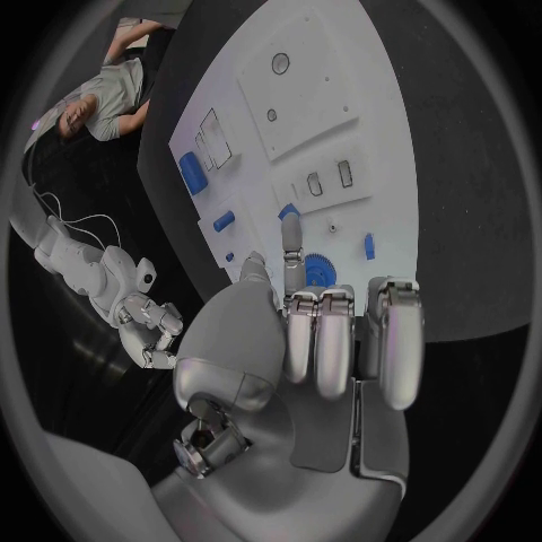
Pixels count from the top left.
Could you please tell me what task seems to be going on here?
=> Placing blue parts into boards
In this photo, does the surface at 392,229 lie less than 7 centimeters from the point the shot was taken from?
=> No
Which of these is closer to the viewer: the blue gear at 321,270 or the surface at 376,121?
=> The surface at 376,121
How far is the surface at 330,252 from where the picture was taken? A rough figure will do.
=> 21 centimeters
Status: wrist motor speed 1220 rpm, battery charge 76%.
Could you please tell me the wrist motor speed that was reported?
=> The reported wrist motor speed is 1220 rpm.
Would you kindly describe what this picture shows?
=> A fisheye view from a robot's wrist shows its metallic hand over a white table with blue parts and white boards with cutouts, while another robot hand and a person in a light shirt are off to the left.
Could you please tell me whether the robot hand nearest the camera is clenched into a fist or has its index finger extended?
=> Its index finger is extended.
